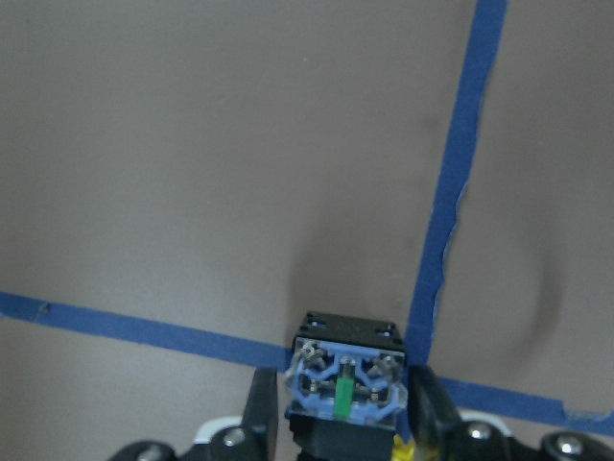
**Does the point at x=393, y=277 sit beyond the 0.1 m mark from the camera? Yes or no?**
Yes.

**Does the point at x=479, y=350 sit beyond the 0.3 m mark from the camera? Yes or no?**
No.

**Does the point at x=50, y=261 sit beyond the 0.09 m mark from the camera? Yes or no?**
Yes.

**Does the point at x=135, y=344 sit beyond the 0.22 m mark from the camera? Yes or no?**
No.

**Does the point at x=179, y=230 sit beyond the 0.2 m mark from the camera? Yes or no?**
No.

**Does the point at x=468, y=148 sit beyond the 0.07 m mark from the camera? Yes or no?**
Yes.

